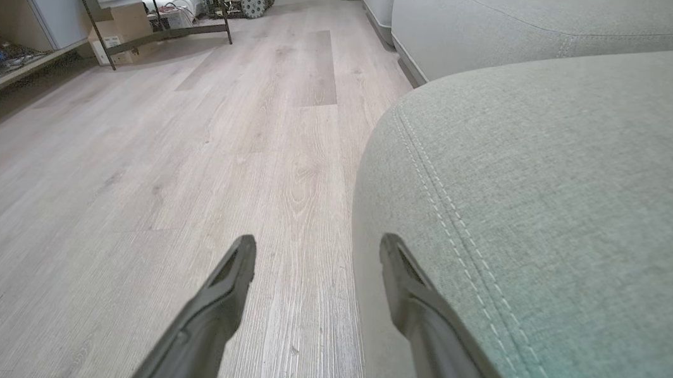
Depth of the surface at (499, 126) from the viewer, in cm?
22.7
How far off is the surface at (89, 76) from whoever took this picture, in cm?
169.9
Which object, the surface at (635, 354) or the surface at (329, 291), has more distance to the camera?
surface at (329, 291)
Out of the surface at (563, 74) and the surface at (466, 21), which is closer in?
surface at (563, 74)
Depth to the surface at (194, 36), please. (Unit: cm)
228.1
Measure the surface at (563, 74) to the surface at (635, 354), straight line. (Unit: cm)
24.0
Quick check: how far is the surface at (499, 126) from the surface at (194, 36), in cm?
260.5
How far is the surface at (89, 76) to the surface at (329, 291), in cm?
200.5
